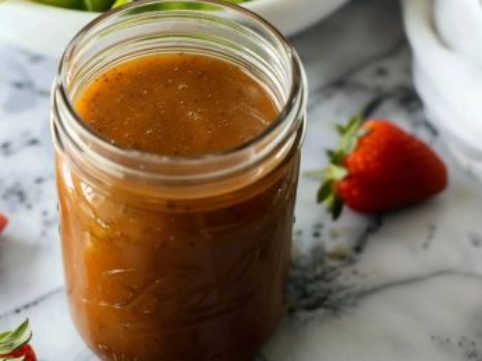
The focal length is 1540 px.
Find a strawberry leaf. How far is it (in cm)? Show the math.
Pixel: (337, 165)
Endpoints: (328, 209), (355, 116)
Apparent span = sqrt((355 - 328)^2 + (209 - 116)^2) = 97 px
True span: about 3.3 cm
Distance from the camera = focal length * true span / apparent span = 1540 * 3.3 / 97 = 52.4 cm
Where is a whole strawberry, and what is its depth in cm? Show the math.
Pixel: (379, 169)
Endpoints: (325, 173), (445, 166)
Apparent span = sqrt((445 - 325)^2 + (173 - 166)^2) = 120 px
True span: about 4.0 cm
Distance from the camera = focal length * true span / apparent span = 1540 * 4.0 / 120 = 51.3 cm
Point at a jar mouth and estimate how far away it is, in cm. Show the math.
Pixel: (194, 10)
Endpoints: (52, 88), (305, 85)
Apparent span = sqrt((305 - 52)^2 + (88 - 85)^2) = 253 px
True span: about 7.1 cm
Distance from the camera = focal length * true span / apparent span = 1540 * 7.1 / 253 = 43.2 cm
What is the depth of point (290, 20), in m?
0.532
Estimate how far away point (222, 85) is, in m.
0.449
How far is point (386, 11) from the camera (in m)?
0.595
